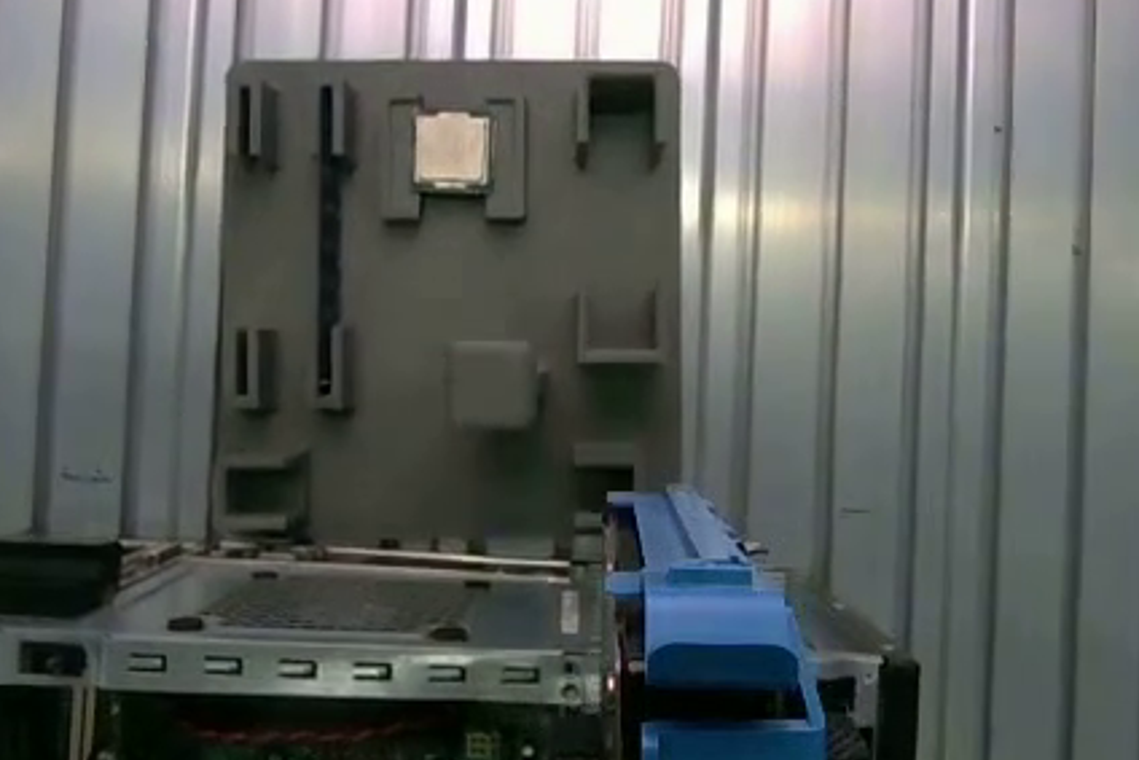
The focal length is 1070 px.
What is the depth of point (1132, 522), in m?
0.505
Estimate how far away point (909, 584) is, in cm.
50.0
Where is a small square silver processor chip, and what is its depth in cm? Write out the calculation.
Location: (452, 140)
Opposite edges: (415, 153), (490, 153)
Size in pixels = 490 - 415 = 75 px
Actual size ≈ 3.3 cm
Distance = focal length * actual size / size in pixels = 1070 * 3.3 / 75 = 47.1 cm
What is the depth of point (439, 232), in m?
0.485
